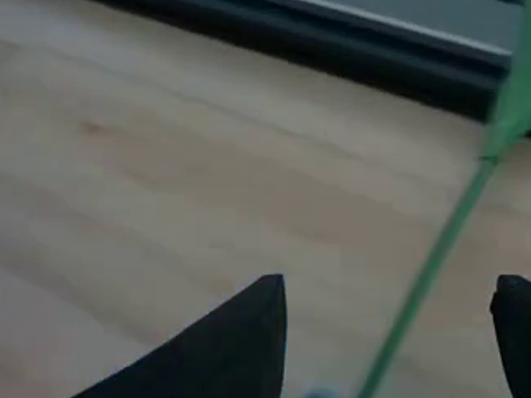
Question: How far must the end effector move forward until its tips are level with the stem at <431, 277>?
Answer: 7.0 centimeters

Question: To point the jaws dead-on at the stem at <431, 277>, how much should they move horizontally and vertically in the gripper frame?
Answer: Right by 1.9 centimeters, then down by 3.4 centimeters

